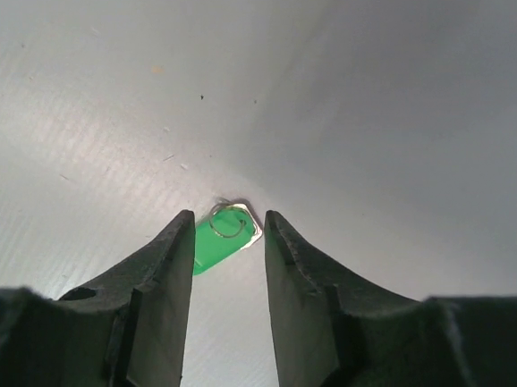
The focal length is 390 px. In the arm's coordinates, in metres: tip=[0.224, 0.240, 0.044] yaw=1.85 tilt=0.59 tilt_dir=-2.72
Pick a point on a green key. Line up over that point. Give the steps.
Green key: pixel (228, 231)
Where the gripper would land: (236, 182)
Gap right in the picture ≈ -0.004 m
Gap up in the picture ≈ -0.024 m
Picture right, in the arm's axes = (cos(yaw), sin(yaw)) = (cos(1.85), sin(1.85)) = (-0.276, 0.961)
Picture up, in the arm's axes = (-sin(yaw), cos(yaw)) = (-0.961, -0.276)
Move = gap right × picture right + gap up × picture up = -0.004 × (-0.276, 0.961) + (-0.024) × (-0.961, -0.276) = (0.024, 0.003) m
Goal = tip + move = (0.224, 0.240) + (0.024, 0.003) = (0.248, 0.243) m
Length of the move = √(0.024² + 0.003²) = 0.024 m
Lined up before the move (within 0.02 m)? 0.024 ≥ 0.02, so no
